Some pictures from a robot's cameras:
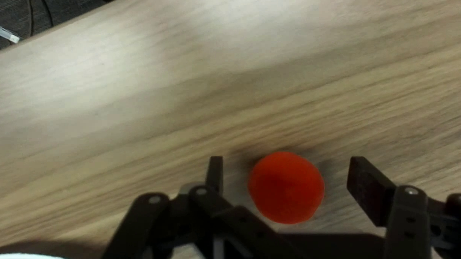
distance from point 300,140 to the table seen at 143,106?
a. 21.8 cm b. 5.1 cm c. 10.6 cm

c.

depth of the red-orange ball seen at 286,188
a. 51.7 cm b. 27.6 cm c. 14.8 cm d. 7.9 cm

c.

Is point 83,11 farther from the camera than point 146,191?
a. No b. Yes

b.

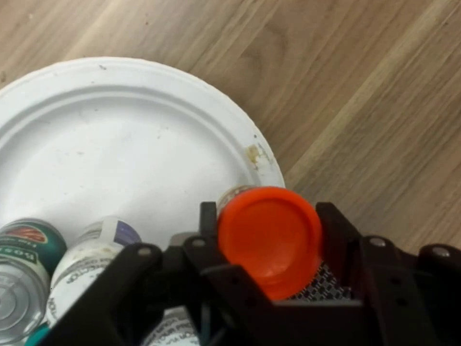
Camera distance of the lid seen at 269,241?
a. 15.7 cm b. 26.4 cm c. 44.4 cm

a.

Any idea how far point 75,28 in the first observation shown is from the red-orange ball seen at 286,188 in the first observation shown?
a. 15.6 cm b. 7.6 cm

a.

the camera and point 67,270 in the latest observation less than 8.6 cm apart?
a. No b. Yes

a.

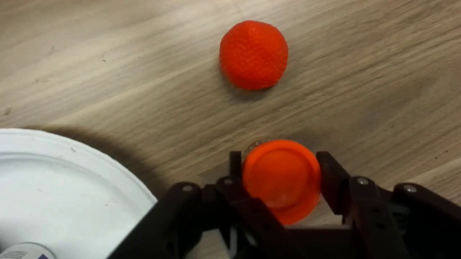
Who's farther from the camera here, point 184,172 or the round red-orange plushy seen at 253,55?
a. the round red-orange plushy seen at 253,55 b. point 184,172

b.

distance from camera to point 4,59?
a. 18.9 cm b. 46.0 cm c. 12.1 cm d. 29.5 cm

a.

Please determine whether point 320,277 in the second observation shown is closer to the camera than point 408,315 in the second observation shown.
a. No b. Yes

a.

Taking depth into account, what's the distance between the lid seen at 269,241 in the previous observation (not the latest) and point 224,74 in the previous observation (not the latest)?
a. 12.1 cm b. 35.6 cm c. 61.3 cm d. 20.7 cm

a.

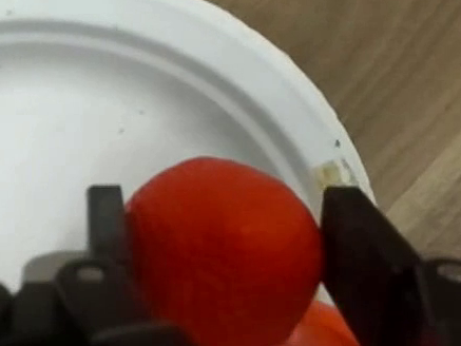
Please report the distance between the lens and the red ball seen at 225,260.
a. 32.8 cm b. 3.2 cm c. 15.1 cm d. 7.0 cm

c.

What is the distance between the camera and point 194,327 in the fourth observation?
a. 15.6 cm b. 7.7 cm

a.

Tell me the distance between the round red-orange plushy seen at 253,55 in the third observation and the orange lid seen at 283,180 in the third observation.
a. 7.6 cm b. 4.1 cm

a.

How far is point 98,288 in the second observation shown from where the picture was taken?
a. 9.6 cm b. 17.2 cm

a.

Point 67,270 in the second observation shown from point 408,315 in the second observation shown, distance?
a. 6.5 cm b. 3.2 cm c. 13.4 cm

c.

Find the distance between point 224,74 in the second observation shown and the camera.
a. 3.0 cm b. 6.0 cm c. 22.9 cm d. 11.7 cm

c.

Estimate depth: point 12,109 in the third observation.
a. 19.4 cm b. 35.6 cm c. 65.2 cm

a.

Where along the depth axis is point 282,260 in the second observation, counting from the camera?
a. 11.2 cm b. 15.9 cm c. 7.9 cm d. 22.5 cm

b.

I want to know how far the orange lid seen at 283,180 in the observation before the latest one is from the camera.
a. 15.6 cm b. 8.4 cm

a.

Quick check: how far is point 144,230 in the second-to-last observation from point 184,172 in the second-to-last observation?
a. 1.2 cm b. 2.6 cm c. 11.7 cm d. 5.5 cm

c.

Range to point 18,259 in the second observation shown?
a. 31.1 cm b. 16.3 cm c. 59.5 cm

b.

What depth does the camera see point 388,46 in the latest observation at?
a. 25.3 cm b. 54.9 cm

a.

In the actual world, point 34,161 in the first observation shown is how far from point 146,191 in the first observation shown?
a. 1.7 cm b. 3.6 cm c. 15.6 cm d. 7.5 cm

d.

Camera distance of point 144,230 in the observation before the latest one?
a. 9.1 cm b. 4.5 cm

a.

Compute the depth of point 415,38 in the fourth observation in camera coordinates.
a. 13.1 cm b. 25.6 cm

b.

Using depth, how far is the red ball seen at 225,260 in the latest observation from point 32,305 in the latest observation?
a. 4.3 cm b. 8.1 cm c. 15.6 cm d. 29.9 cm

a.

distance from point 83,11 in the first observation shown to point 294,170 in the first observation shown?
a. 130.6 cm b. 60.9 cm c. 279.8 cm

a.

